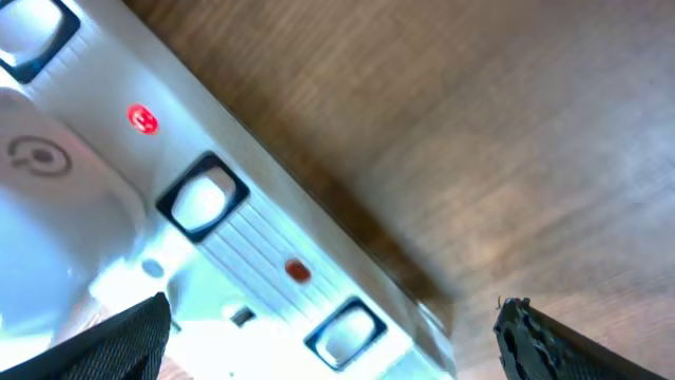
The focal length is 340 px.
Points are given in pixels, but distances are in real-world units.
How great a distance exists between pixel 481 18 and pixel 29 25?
0.105 m

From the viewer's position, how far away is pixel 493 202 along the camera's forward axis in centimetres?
9.8

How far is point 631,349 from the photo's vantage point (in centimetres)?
10.8

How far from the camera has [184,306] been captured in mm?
100

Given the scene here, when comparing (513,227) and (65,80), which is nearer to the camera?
(65,80)

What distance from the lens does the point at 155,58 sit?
0.280 ft

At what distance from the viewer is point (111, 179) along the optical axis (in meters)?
0.073

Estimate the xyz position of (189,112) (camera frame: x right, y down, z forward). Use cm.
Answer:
(-3.5, -1.9, 8.3)

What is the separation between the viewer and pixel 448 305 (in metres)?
0.113

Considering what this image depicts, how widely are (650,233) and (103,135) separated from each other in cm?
14.5

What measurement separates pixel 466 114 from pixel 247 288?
7.5 centimetres

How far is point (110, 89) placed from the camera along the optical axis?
8.0cm

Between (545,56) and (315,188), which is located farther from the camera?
(315,188)

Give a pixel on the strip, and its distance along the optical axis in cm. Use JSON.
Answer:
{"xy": [222, 232], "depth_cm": 8.9}

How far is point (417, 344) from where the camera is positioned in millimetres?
99

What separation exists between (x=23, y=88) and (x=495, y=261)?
13.3 cm

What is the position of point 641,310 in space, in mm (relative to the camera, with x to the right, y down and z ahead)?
(93, 37, 102)
